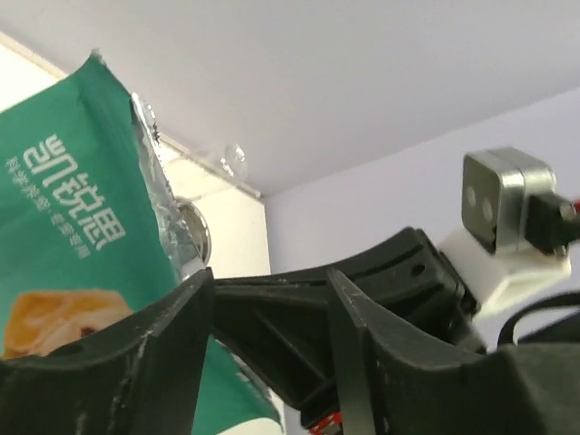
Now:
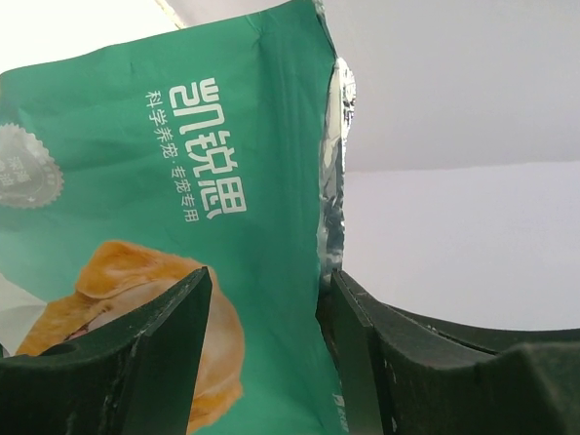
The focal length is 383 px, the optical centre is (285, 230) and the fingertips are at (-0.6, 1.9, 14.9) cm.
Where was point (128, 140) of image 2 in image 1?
[2, 204]
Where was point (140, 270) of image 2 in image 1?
[56, 312]
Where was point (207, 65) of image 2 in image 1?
[46, 126]
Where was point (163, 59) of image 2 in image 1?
[9, 132]
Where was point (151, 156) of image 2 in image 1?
[28, 212]
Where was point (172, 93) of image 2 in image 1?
[25, 155]
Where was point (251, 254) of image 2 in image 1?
[143, 270]
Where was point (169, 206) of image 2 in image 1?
[60, 249]
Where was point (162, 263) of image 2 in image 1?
[73, 301]
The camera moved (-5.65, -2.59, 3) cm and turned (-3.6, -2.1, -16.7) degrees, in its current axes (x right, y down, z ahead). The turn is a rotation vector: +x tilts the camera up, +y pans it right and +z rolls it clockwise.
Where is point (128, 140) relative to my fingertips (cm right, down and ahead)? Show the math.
Match in image 1: (2, 204)
Lens distortion: small
Corrected for the turn = (2, 204) rotated by (3.6, 2.1, 16.7) degrees = (42, 104)
Shift in x = 42 - 128 = -86 px
Pixels from centre = 42 - 285 = -243 px
Depth = (focal length * move right - pixels from centre * move ahead) / shift = (383 * (-5.65) - (-243) * 3) / (-86) = (-2163.95 - (-729)) / (-86) = -1434.95 / (-86) = 16.7 cm
Right of the camera = (x - centre x) * depth / focal length = (128 - 285) * 16.7 / 383 = -6.8 cm
Down from the camera = (y - centre y) * depth / focal length = (140 - 230) * 16.7 / 383 = -3.9 cm
From the fingertips = (right, down, depth) - fingertips = (-6.8, -3.9, 16.7) - (-0.6, 1.9, 14.9) = (-6.2, -5.8, 1.8) cm
Between the fingers? no
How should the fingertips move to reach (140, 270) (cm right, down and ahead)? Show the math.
Match in image 1: (56, 312)
Lens distortion: small
Corrected for the turn = (56, 312) rotated by (3.6, 2.1, 16.7) degrees = (66, 221)
Shift in x = 66 - 140 = -74 px
Pixels from centre = 66 - 285 = -219 px
Depth = (focal length * move right - pixels from centre * move ahead) / shift = (383 * (-5.65) - (-219) * 3) / (-74) = (-2163.95 - (-657)) / (-74) = -1506.95 / (-74) = 20.4 cm
Right of the camera = (x - centre x) * depth / focal length = (140 - 285) * 20.4 / 383 = -7.7 cm
Down from the camera = (y - centre y) * depth / focal length = (270 - 230) * 20.4 / 383 = 2.1 cm
From the fingertips = (right, down, depth) - fingertips = (-7.7, 2.1, 20.4) - (-0.6, 1.9, 14.9) = (-7.1, 0.2, 5.5) cm
Between the fingers? no
